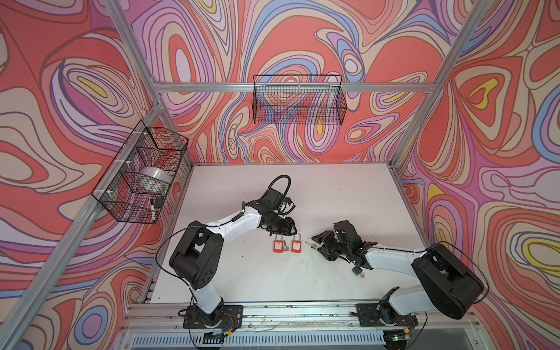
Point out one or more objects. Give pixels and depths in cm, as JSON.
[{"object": "aluminium front rail", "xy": [156, 317], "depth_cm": 75.3}, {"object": "white tape roll", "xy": [156, 180], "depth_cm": 71.8}]
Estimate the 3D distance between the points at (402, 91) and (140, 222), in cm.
119.0
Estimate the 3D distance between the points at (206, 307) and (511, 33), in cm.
120.2
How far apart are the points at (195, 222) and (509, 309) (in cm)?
93.3
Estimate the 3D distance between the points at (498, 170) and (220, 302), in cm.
95.5
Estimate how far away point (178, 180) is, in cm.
116.9
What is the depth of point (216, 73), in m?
0.906
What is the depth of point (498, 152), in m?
0.667
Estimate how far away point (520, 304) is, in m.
0.606
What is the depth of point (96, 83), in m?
0.648
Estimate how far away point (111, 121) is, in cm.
70.6
